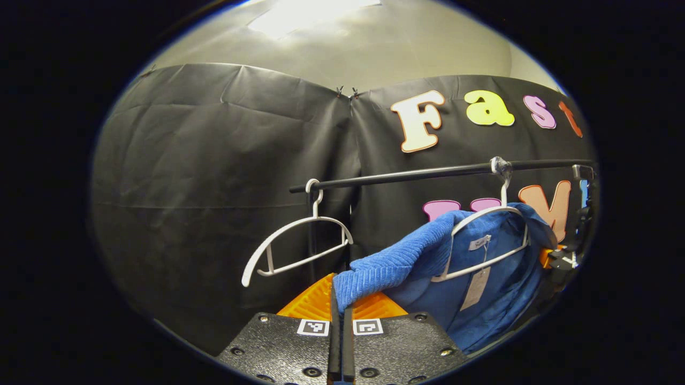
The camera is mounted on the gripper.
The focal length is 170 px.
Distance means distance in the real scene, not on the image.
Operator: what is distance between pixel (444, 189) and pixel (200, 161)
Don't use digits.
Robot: Thirty-one inches.
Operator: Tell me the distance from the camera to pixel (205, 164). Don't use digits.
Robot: Thirteen inches.
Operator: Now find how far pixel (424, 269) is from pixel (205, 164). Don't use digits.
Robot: Nineteen inches.
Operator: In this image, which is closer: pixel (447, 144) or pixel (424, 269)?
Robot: Pixel (424, 269).
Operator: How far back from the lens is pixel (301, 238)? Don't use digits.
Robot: Nineteen inches.
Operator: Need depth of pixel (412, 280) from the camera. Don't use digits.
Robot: Five inches.
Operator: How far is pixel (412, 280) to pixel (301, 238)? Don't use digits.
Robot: Sixteen inches.
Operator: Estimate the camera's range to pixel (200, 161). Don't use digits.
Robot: Twelve inches.
